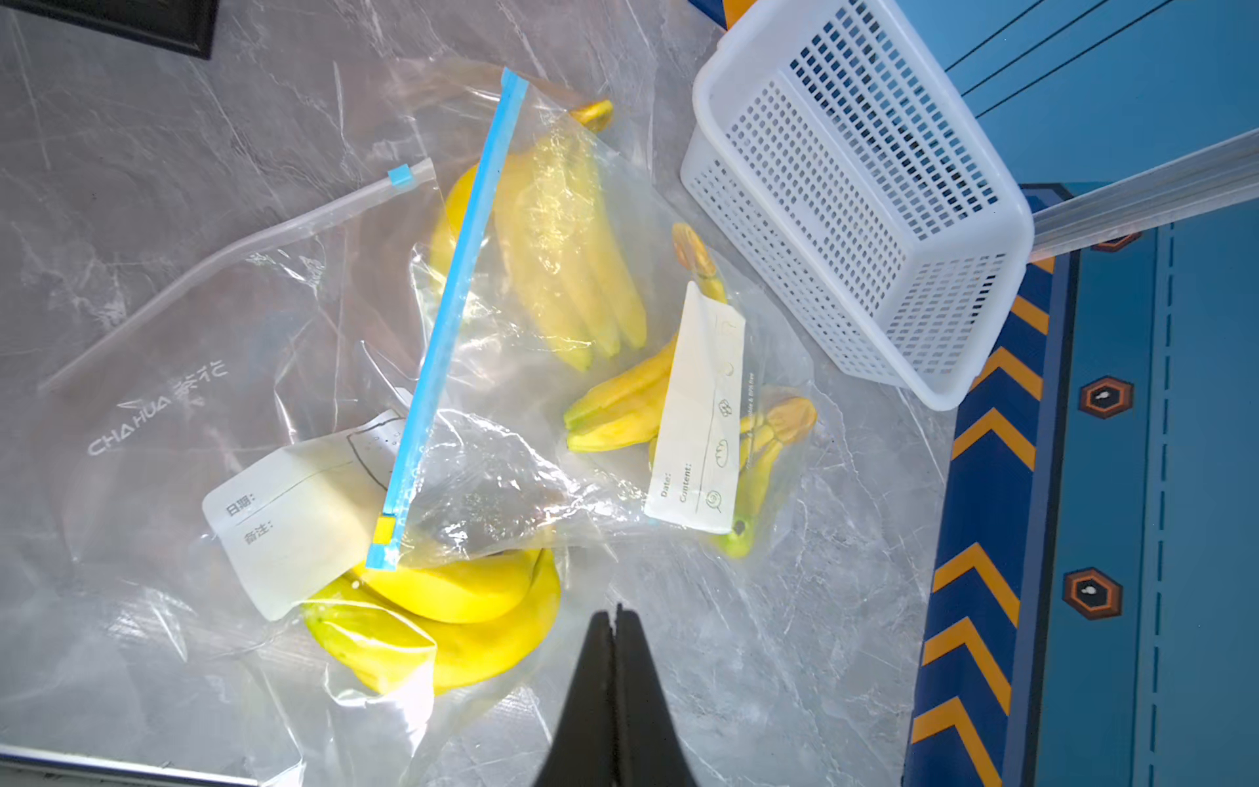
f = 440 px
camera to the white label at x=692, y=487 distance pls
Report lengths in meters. Approximately 0.254m
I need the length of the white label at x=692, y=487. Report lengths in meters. Approximately 0.139m
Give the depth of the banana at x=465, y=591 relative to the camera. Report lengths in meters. Approximately 0.255m
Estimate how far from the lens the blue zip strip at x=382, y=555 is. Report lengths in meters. Approximately 0.234m
